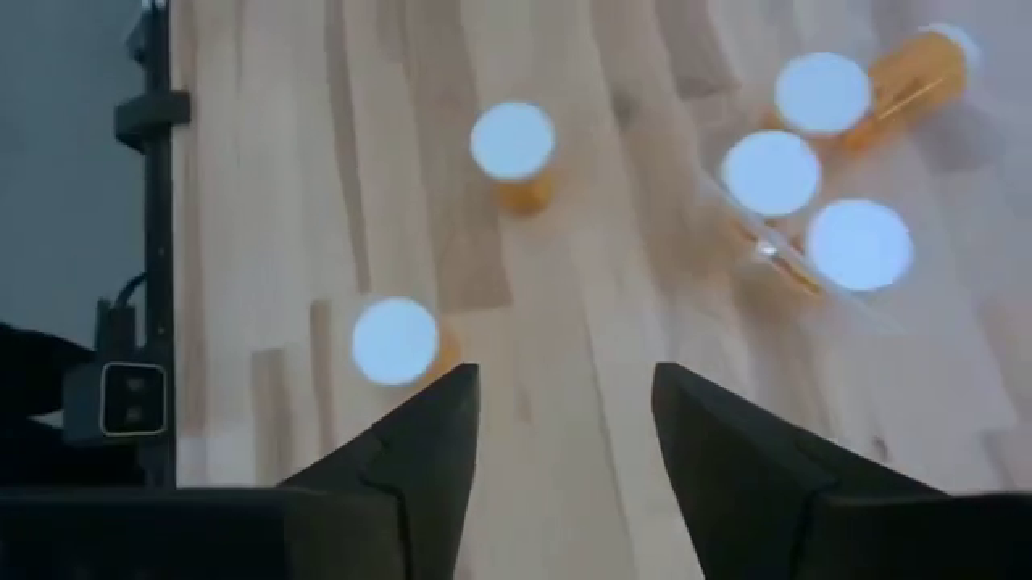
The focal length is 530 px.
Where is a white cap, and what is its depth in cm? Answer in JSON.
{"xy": [858, 234], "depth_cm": 24.6}
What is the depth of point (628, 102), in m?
0.352
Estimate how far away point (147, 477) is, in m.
0.335
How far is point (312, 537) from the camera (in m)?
0.040
